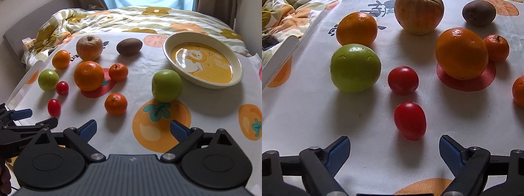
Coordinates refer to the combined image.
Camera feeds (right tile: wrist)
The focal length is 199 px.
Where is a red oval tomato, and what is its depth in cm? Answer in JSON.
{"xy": [410, 120], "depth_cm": 17.1}
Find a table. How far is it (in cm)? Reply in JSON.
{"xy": [431, 161], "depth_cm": 16.9}
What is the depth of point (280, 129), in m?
0.21
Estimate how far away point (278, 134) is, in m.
0.20
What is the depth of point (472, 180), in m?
0.07
